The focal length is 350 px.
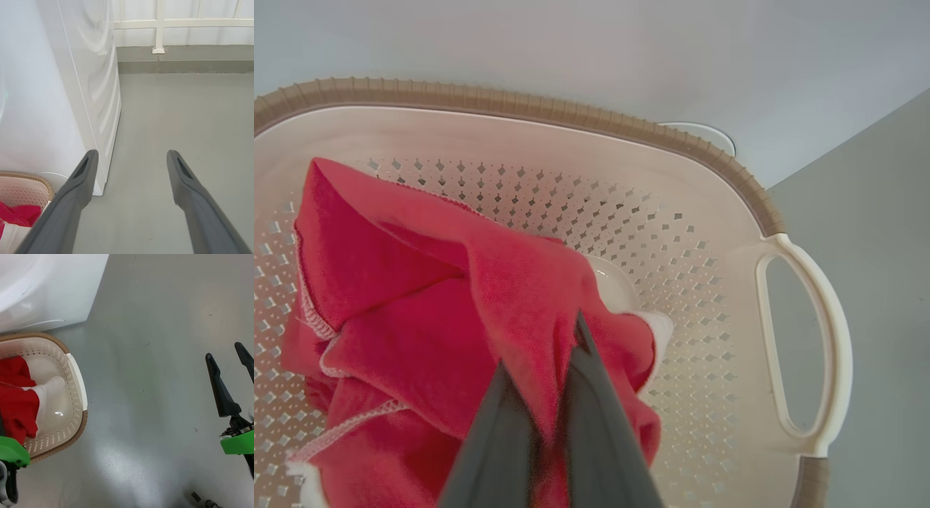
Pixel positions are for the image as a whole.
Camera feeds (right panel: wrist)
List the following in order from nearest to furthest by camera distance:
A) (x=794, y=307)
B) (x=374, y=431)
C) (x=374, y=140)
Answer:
1. (x=374, y=431)
2. (x=374, y=140)
3. (x=794, y=307)

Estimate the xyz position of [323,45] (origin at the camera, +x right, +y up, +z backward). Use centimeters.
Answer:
(-12.8, 10.1, -14.6)

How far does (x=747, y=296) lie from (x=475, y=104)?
173mm

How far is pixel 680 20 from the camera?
15.6 centimetres

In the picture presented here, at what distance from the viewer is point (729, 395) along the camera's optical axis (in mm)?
183

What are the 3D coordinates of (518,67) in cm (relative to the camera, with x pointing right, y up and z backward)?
(-3.8, 9.6, -17.2)

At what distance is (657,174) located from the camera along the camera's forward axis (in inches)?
8.23

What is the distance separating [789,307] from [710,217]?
0.773ft

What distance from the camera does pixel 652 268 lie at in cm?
23.2

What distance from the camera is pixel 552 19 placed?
14.9cm

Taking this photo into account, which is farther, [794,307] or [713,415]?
[794,307]

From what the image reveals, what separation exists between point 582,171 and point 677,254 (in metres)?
0.078

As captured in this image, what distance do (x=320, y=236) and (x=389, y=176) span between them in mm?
78

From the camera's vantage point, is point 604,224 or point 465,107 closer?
point 465,107

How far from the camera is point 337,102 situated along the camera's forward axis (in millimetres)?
156

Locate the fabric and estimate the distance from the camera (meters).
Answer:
[416,297], 0.137 meters

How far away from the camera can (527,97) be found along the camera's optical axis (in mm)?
190

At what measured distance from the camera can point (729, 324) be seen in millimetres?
189
